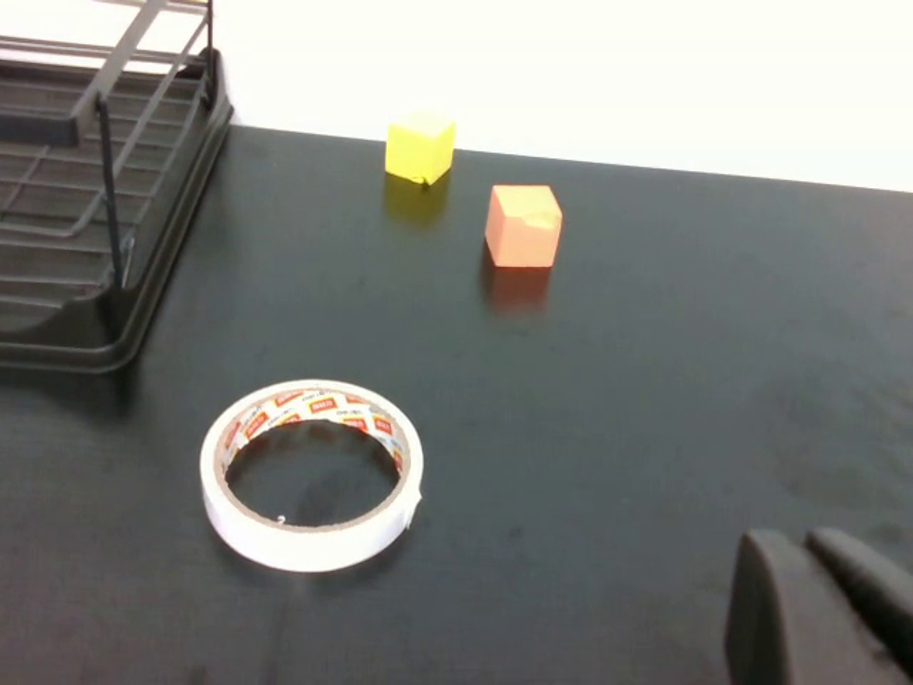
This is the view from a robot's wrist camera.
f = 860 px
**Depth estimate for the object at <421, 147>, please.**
59.4 cm

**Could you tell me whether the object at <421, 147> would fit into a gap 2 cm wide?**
no

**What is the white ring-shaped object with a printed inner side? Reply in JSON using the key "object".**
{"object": "roll of tape"}

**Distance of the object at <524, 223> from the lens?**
52.9 cm

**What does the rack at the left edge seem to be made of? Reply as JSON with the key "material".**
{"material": "metal wire"}

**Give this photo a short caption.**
Tape roll and small cubes on a dark table

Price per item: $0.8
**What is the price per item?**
The price is $0.8 per item.

